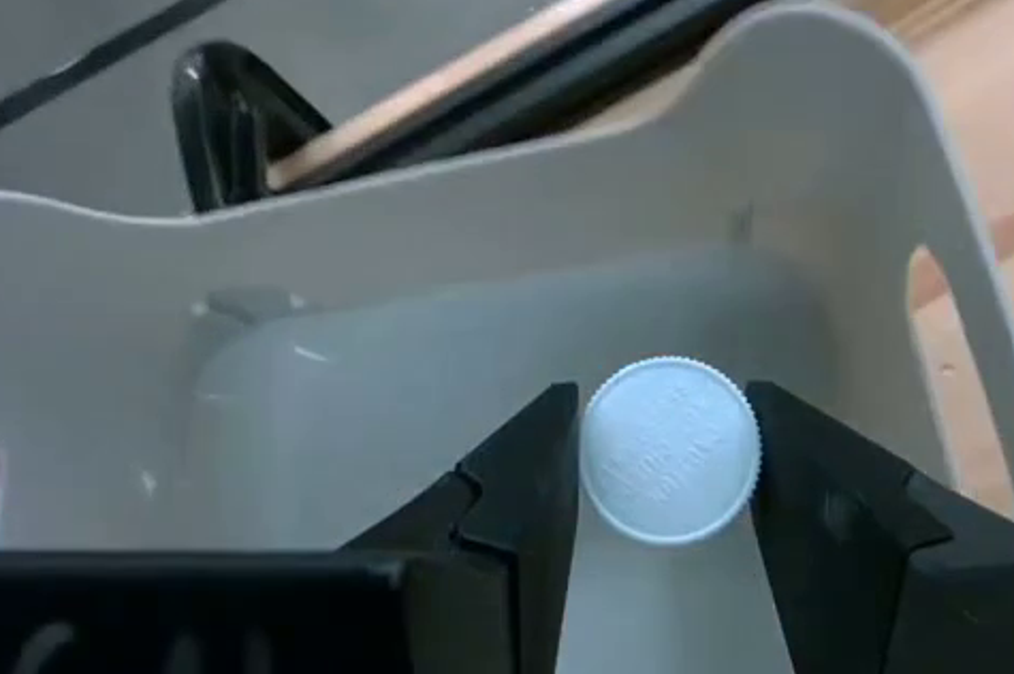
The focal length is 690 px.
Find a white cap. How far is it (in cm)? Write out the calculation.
Pixel: (671, 427)
Edge pixels: (670, 357), (670, 544)
Span in the image = 544 − 357 = 187 px
True span ≈ 2.5 cm
Depth = focal length × true span / span in the image = 690 × 2.5 / 187 = 9.2 cm
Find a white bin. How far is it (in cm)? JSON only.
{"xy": [229, 370], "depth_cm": 18.5}
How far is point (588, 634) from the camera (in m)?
0.157
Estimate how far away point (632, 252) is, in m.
0.176
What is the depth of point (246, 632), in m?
0.034
